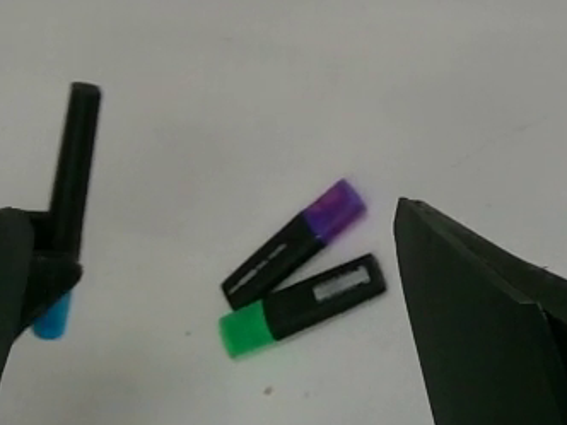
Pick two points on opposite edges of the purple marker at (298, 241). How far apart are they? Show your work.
Actual size ≈ 10.3 cm
Endpoints: (228, 299), (357, 193)
Size in the image = √((357 − 228)² + (299 − 193)²) = 167 px
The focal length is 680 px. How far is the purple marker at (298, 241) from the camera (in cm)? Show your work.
Distance from the camera = focal length × actual size ÷ size in the image = 680 × 10.3 ÷ 167 = 41.9 cm
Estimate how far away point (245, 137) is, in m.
0.472
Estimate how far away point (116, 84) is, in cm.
56.8
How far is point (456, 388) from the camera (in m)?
0.110
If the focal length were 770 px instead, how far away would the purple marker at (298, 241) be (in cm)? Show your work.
Distance from the camera = focal length × actual size ÷ size in the image = 770 × 10.3 ÷ 167 = 47.5 cm
